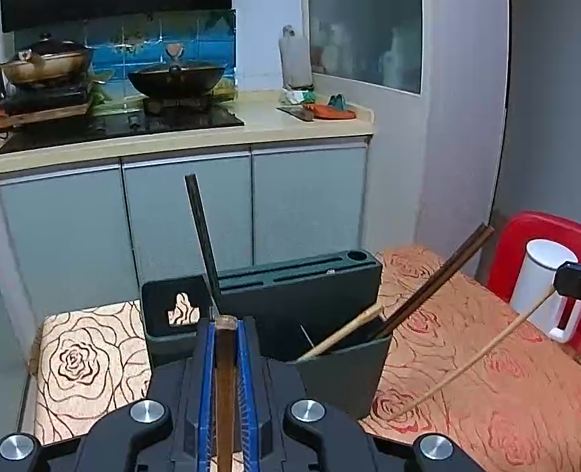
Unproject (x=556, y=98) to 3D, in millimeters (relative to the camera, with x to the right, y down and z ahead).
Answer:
(1508, -730, 1857)

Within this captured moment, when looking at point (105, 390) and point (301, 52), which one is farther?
point (301, 52)

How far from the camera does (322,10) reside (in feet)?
4.737

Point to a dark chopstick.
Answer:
[224,444]

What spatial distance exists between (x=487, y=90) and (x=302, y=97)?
2.476 ft

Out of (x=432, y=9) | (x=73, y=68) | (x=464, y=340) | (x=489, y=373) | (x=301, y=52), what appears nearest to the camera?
(x=489, y=373)

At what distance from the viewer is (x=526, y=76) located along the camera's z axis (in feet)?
6.557

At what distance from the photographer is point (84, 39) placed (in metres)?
1.303

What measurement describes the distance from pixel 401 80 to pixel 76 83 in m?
0.978

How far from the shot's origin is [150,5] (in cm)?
124.9

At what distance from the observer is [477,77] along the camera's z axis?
1.001m

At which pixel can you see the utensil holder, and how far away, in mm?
(288, 282), 344 mm

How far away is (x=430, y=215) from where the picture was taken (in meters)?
1.136

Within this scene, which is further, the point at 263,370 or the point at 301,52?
the point at 301,52

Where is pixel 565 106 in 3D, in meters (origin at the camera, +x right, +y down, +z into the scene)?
(1.534, -0.675, 1.811)

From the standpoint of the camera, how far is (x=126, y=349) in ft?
1.578

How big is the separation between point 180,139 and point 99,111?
0.534 meters

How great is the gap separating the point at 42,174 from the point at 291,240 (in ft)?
2.583

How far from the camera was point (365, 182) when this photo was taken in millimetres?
1351
